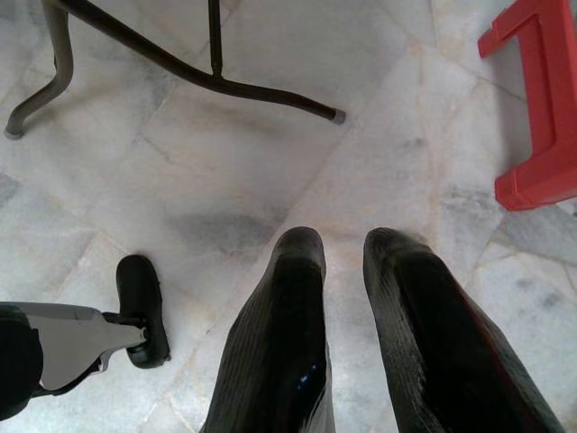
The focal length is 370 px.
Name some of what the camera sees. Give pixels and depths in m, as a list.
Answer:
- grey tiled floor [225,162]: 0.696 m

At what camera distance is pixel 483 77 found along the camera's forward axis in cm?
71.2

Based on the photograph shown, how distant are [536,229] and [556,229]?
3.6 centimetres

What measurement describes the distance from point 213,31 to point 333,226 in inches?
15.27

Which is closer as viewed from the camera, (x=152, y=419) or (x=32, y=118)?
(x=152, y=419)

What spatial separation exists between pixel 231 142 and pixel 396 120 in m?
0.321

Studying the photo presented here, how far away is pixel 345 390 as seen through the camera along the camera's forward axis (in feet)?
2.101

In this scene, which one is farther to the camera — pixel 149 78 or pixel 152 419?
pixel 149 78

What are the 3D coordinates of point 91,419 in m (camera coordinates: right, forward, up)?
(-0.348, 0.638, -0.361)

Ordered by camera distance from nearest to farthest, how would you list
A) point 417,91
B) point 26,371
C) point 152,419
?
point 26,371 < point 152,419 < point 417,91

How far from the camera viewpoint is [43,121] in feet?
2.373

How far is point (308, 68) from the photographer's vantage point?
28.36 inches

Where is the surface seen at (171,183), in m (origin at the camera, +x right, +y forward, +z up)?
(-0.224, 0.693, 0.058)

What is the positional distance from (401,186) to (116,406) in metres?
0.648

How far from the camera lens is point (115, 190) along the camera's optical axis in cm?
69.5

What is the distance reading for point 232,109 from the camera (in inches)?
27.93

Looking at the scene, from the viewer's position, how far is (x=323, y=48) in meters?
0.726

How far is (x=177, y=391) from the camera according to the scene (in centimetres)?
63.9
